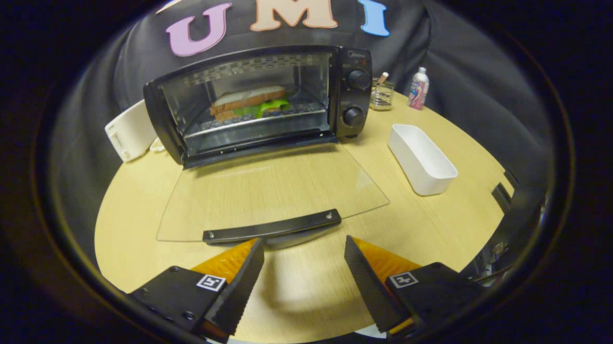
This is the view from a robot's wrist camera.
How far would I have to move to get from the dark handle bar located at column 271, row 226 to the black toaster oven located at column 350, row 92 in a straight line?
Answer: 0.235 metres
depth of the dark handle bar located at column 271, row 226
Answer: It's roughly 0.161 metres from the lens.
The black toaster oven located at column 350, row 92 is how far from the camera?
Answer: 0.225 metres from the camera.
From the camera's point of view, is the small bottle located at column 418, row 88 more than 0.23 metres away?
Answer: yes
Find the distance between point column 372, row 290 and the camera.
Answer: Somewhere near 0.069 metres.
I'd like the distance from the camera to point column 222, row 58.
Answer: Looks like 0.146 metres.
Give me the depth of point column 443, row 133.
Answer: 0.364 metres from the camera.
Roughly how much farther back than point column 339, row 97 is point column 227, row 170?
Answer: Depth difference is 0.040 metres.
